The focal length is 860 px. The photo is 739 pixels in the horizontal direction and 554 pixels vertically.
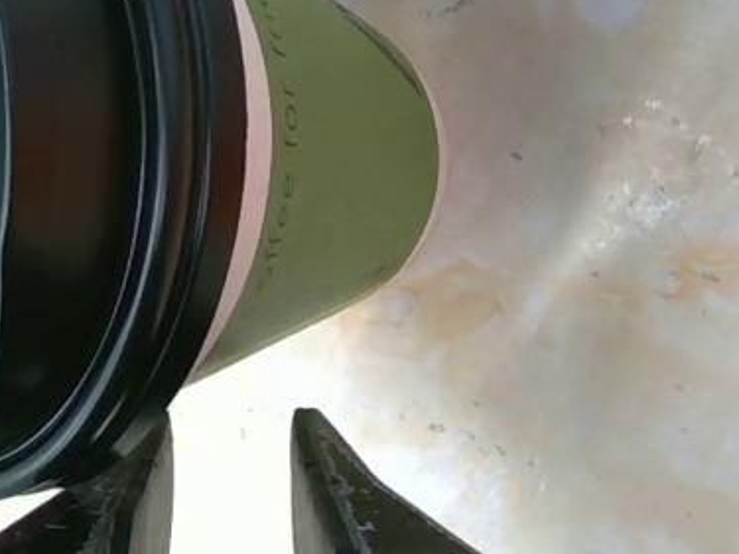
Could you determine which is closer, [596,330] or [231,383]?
[596,330]

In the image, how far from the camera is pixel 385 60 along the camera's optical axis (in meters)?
0.157

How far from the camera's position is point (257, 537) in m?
0.215

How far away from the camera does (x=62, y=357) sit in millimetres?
82

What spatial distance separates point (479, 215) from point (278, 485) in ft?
0.274

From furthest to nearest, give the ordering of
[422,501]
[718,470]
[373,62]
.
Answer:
[422,501] → [718,470] → [373,62]

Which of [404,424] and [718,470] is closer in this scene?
[718,470]

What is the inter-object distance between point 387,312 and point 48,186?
126 millimetres

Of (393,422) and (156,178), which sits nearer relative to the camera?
(156,178)

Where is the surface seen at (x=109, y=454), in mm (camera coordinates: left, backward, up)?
(29, -90, -20)

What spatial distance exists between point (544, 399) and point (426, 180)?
0.052m

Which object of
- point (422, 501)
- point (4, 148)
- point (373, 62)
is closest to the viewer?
point (4, 148)

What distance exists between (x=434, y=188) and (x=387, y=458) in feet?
0.206

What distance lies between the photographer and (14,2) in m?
0.070

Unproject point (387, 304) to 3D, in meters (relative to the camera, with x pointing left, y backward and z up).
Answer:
(-0.003, -0.195, -0.006)

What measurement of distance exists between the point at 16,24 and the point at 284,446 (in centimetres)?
15.3

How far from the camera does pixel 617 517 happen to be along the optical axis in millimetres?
178

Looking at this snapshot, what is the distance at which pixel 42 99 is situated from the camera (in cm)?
7.2

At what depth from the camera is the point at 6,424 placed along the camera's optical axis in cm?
8.3

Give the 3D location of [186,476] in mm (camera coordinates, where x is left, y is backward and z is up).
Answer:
(49, -222, -53)

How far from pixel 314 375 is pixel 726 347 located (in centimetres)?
8.8

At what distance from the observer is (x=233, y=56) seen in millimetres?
82

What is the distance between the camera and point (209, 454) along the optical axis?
21.8 cm
